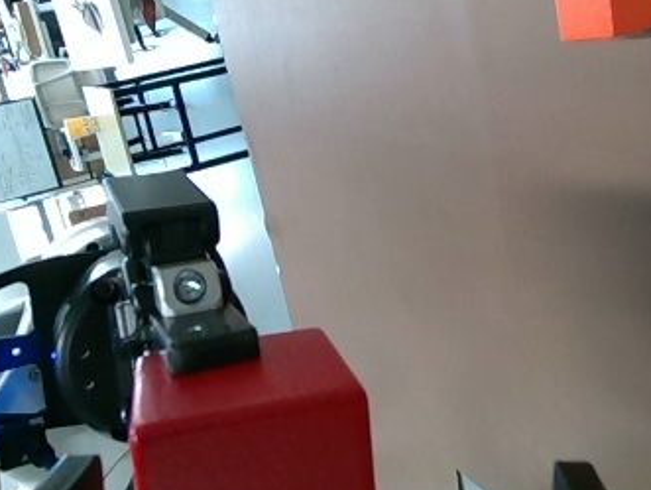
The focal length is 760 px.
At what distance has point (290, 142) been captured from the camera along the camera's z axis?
122.6cm

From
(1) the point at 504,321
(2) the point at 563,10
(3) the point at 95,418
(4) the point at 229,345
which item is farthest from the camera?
(1) the point at 504,321

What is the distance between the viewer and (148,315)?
29.9cm

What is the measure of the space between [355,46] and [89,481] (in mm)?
812

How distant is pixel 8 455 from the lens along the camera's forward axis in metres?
0.339

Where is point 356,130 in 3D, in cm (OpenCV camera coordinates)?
(4.1, -14.7, 97.6)

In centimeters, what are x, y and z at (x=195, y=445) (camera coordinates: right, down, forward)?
(-3.7, 5.7, 22.5)

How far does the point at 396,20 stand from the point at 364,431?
64.3 centimetres

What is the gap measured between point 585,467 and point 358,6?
794 mm

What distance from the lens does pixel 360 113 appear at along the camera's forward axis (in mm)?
949

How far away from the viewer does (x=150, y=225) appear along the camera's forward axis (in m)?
0.304

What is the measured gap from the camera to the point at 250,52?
126.7 centimetres

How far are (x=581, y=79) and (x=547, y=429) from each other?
1.226 feet

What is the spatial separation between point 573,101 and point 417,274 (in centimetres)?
39.4

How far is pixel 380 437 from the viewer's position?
124.5 cm

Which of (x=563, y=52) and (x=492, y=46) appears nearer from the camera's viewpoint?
(x=563, y=52)

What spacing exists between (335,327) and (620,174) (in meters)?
0.784

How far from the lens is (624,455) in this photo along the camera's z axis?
2.170ft

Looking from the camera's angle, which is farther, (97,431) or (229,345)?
(97,431)

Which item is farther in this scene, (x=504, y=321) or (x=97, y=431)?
(x=504, y=321)

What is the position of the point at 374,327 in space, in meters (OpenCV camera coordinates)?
(0.074, 0.120, 1.125)

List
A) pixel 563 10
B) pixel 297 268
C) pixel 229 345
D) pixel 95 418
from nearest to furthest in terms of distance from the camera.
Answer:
pixel 229 345
pixel 95 418
pixel 563 10
pixel 297 268

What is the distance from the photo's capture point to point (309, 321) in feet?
4.642
